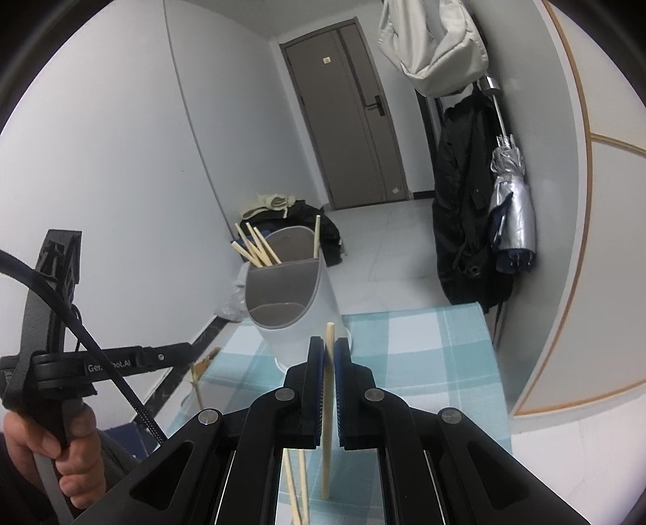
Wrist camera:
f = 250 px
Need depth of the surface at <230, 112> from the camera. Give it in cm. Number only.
133.6
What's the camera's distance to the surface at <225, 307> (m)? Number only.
1.231
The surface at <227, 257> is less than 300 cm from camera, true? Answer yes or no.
yes
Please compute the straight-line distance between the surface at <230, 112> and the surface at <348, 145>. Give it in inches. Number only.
50.1
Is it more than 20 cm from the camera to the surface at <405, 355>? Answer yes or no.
yes
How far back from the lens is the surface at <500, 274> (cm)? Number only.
39.1
